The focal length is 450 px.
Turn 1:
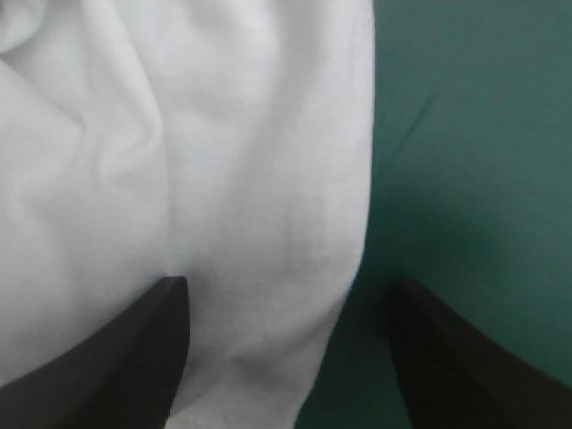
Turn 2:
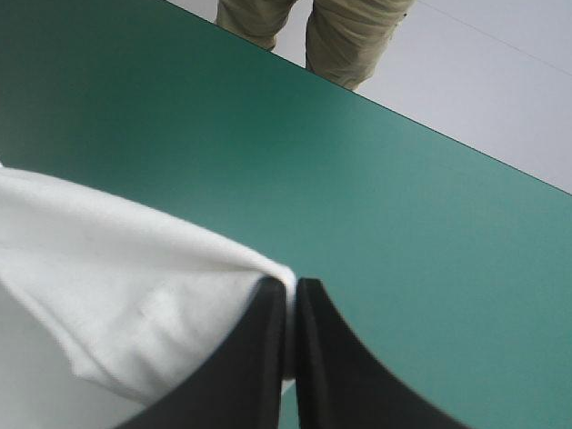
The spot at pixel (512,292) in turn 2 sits fifty-three centimetres from the camera.
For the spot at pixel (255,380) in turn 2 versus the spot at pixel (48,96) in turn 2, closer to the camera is the spot at pixel (255,380) in turn 2.
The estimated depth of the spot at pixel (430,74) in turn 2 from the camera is one hundred eighty-eight centimetres.
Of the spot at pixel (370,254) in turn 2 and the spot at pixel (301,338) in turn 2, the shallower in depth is the spot at pixel (301,338) in turn 2.
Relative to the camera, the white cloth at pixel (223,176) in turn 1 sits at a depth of twelve centimetres.
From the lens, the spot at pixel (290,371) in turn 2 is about eleven centimetres away.
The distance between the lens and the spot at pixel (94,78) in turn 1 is eleven centimetres.
